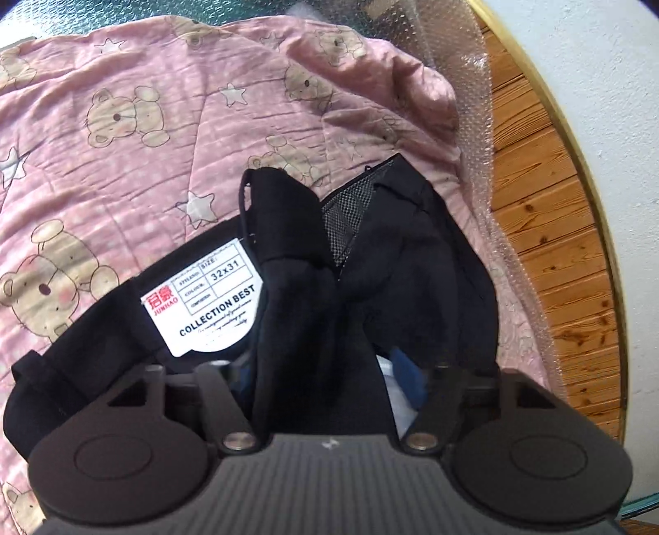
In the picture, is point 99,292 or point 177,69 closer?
point 99,292

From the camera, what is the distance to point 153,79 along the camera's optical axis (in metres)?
0.17

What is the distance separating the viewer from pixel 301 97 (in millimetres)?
267

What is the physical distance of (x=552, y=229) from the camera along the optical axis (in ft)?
1.40

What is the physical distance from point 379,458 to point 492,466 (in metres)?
0.02

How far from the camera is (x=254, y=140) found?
220 millimetres

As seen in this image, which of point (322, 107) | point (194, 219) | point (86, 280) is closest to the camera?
point (86, 280)

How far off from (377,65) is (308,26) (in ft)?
0.31

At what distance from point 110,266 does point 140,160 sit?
72mm

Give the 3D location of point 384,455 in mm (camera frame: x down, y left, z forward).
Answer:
(36, -11, 55)

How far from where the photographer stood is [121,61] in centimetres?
14.6

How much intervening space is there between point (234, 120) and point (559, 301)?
0.61 metres

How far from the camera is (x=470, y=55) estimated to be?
334mm

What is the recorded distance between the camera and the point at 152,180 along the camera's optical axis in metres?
0.16

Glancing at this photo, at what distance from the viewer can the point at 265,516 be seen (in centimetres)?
3.8

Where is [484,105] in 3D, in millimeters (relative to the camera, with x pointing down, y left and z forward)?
(-258, -228, 363)

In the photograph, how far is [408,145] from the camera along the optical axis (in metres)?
0.38

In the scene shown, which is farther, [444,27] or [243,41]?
[444,27]

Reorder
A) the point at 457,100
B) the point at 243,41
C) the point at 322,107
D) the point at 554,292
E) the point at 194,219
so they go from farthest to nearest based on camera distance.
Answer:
1. the point at 554,292
2. the point at 457,100
3. the point at 322,107
4. the point at 243,41
5. the point at 194,219

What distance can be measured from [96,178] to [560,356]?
786 mm

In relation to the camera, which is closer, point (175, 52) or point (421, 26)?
point (175, 52)

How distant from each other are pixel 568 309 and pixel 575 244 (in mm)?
141

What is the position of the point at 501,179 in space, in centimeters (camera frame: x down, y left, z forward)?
(-16.9, -29.1, 44.7)
